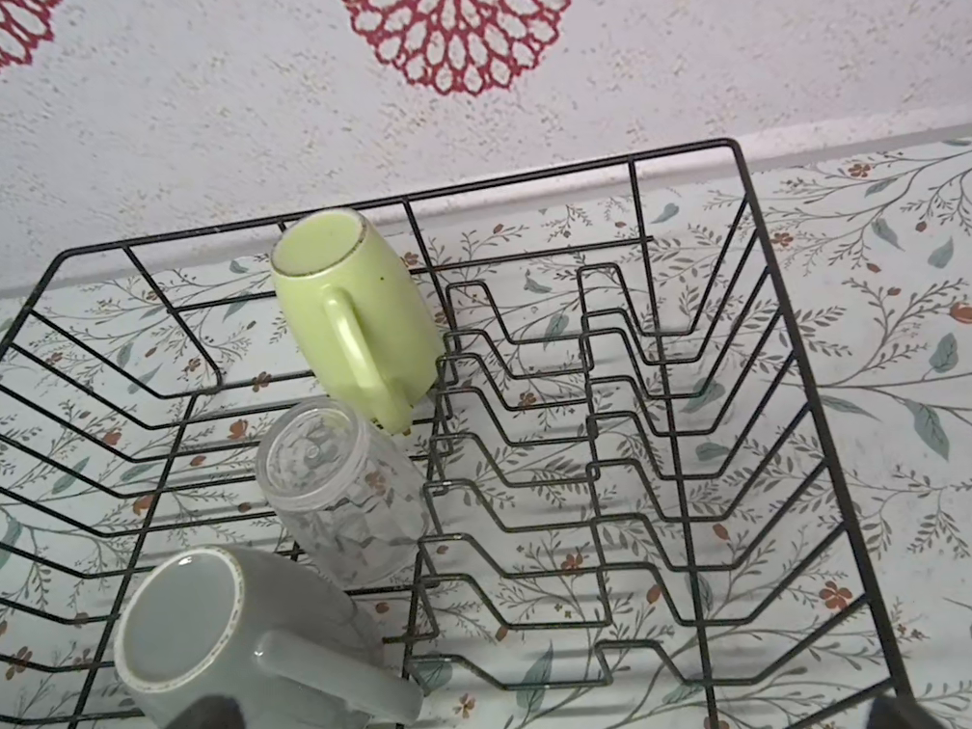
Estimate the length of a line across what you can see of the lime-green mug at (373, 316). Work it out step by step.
Real size ~ 7.6 cm
Edge pixels: (301, 353), (420, 294)
Size in pixels = sqrt((420 - 301)**2 + (353 - 294)**2) = 133 px
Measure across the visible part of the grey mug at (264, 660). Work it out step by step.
Real size ~ 12.0 cm
Edge pixels: (129, 599), (398, 722)
Size in pixels = sqrt((398 - 129)**2 + (722 - 599)**2) = 296 px
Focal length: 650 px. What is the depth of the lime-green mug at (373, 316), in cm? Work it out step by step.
Depth = focal length * real size / size in pixels = 650 * 7.6 / 133 = 37.1 cm
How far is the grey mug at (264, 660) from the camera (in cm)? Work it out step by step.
Depth = focal length * real size / size in pixels = 650 * 12.0 / 296 = 26.4 cm
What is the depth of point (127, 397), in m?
0.517
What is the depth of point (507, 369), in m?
0.456
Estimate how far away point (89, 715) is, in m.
0.367
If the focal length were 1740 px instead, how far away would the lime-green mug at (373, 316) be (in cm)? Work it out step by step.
Depth = focal length * real size / size in pixels = 1740 * 7.6 / 133 = 99.4 cm
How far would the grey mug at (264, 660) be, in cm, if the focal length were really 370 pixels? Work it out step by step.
Depth = focal length * real size / size in pixels = 370 * 12.0 / 296 = 15.0 cm
